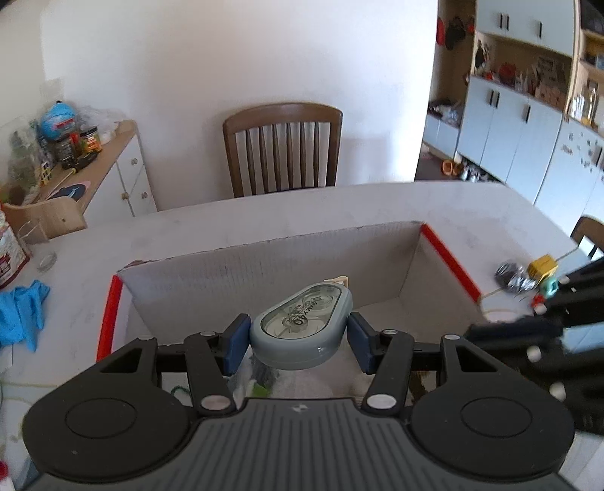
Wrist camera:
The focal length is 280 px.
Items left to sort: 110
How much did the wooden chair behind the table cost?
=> Can't tell from the photo
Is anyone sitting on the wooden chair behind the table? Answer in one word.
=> No
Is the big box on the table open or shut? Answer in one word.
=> Open
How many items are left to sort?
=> 110 items
The grey correction-tape dispenser at (x=302, y=326) further away than the open cardboard box at (x=234, y=272)?
=> Nope.
